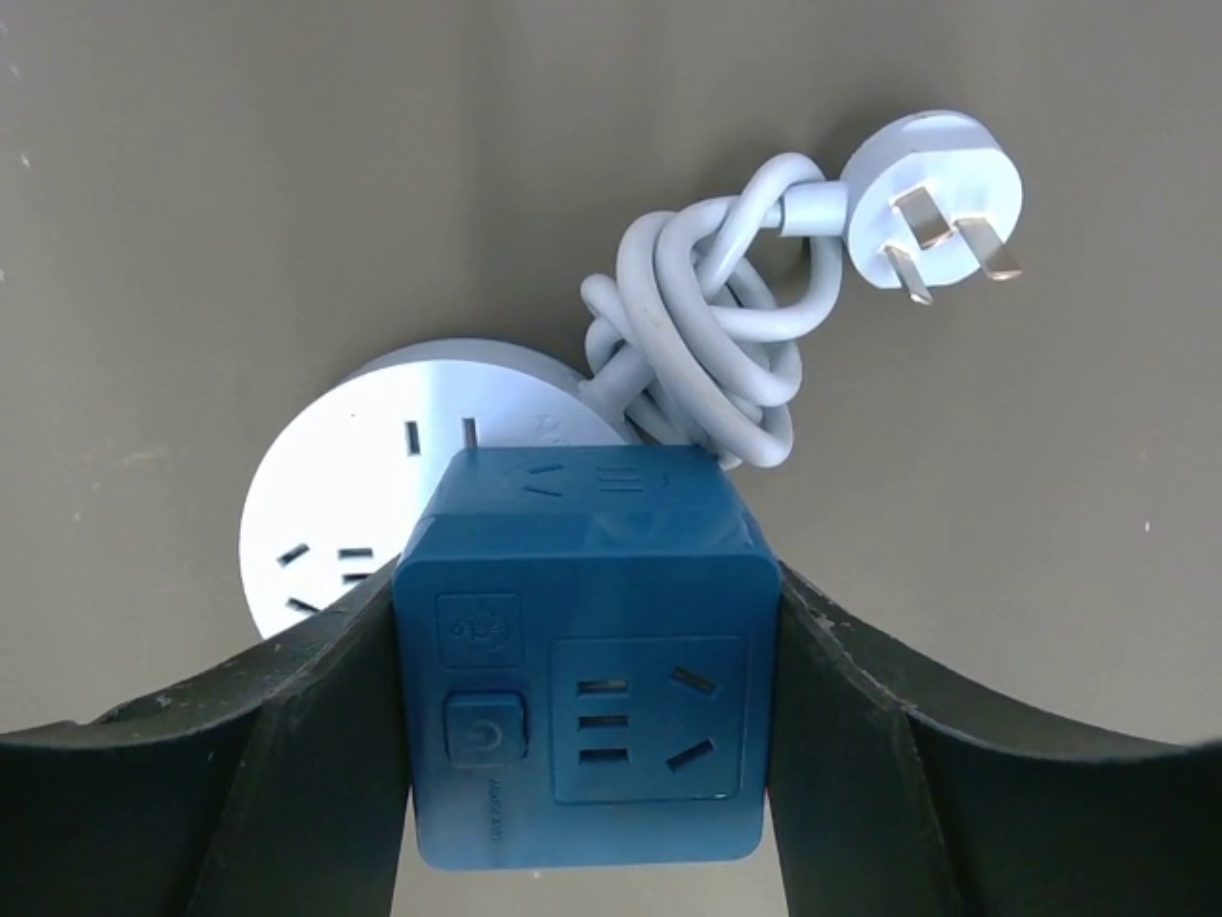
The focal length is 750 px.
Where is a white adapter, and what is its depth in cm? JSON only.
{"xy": [694, 358], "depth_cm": 15.1}
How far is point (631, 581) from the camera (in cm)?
10.9
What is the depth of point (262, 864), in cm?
7.0
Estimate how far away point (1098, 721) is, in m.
0.230
